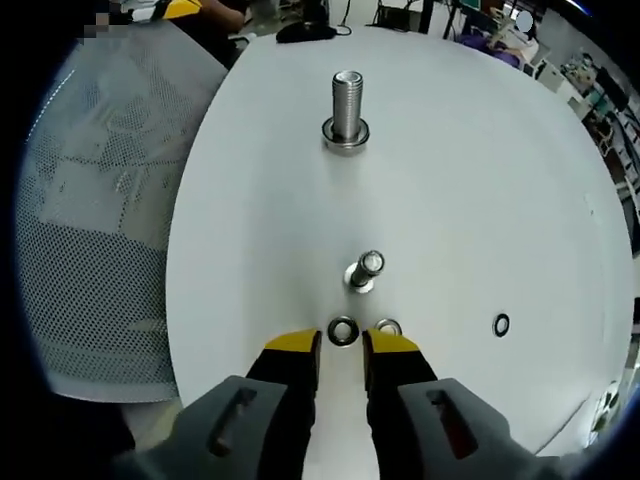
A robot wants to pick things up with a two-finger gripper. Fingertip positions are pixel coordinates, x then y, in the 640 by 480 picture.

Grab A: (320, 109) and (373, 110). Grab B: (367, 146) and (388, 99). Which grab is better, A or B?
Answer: A

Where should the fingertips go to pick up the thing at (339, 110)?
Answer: [[318, 110], [376, 114]]

